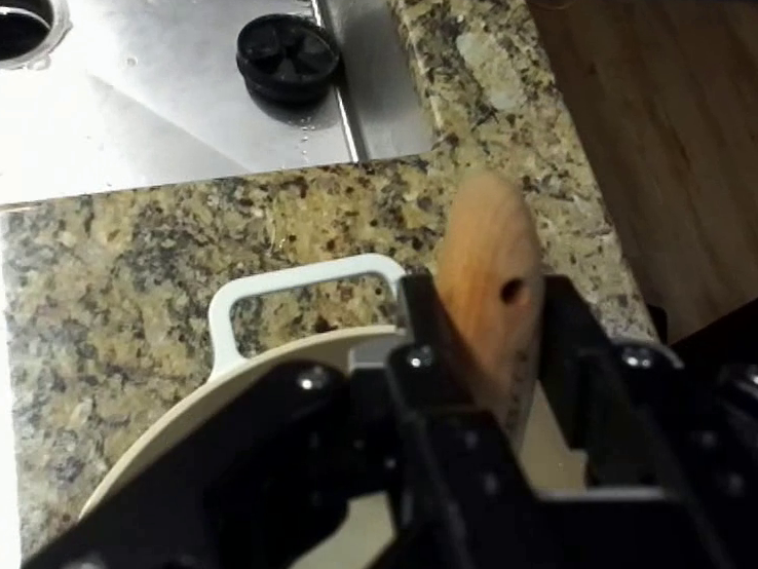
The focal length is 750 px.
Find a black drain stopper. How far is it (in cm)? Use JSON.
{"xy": [289, 53], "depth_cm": 62.1}
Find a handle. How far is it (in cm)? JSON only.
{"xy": [371, 264], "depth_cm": 30.7}
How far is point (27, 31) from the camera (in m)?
0.640
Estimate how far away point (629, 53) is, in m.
1.674
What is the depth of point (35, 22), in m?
0.644
